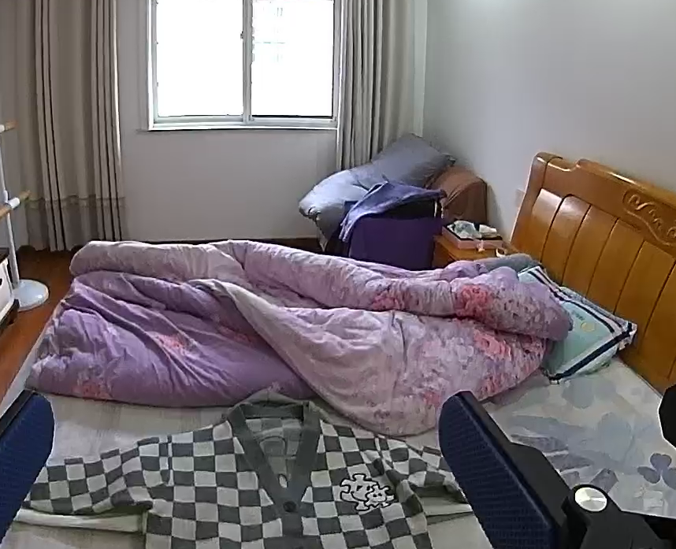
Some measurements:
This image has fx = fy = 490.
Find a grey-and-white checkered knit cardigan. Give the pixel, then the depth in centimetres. (x=286, y=540), 85 cm
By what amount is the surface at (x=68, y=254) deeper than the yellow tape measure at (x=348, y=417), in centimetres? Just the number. no yellow tape measure in this image
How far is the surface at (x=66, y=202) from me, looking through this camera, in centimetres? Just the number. 310
